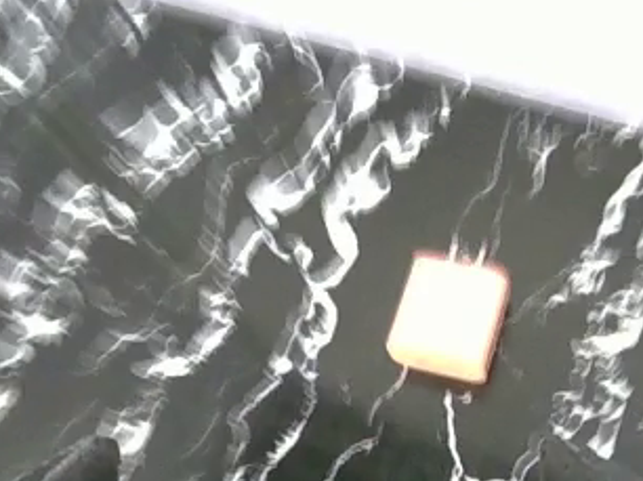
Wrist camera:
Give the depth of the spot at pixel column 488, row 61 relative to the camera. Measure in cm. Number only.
42.1
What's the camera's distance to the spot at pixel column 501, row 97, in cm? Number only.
43.2
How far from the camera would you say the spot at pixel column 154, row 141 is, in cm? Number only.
48.1
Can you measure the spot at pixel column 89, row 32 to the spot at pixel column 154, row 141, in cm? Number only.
10.8
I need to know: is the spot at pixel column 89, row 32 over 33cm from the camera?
yes
